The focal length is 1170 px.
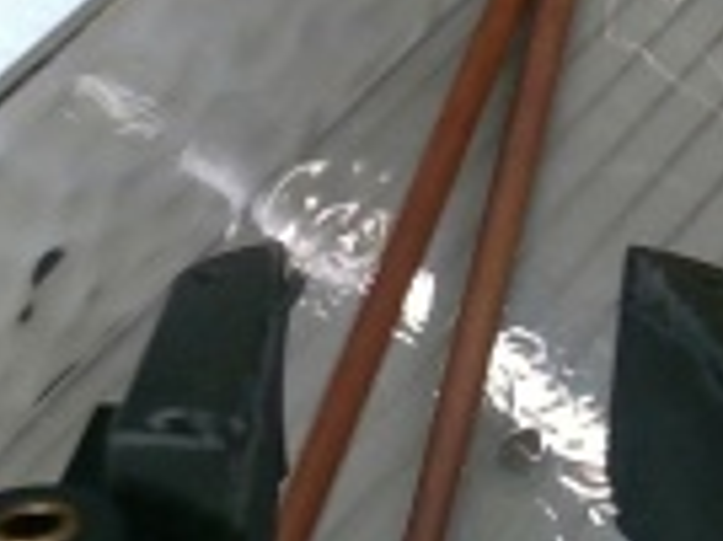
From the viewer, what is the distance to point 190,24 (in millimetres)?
190

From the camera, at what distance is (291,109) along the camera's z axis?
0.228 meters

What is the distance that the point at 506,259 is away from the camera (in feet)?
0.724

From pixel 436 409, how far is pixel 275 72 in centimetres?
6.9

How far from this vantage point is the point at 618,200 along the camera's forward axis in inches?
8.96

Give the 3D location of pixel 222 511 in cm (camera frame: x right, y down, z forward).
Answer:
(-0.9, 1.5, 7.2)

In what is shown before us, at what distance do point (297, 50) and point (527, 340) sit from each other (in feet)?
0.226

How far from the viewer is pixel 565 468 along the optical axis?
206 mm

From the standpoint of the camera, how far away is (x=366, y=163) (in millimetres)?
237

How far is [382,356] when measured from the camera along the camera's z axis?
21.9 centimetres

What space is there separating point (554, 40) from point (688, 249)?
0.170 feet

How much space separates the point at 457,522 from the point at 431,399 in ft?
0.075

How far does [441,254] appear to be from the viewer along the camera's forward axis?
226mm

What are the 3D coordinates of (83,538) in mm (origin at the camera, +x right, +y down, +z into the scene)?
(-16, 16, 67)

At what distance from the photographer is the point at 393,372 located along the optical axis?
217mm

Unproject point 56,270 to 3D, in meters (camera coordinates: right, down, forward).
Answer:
(-0.053, 0.000, 0.201)

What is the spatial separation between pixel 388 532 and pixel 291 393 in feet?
0.104
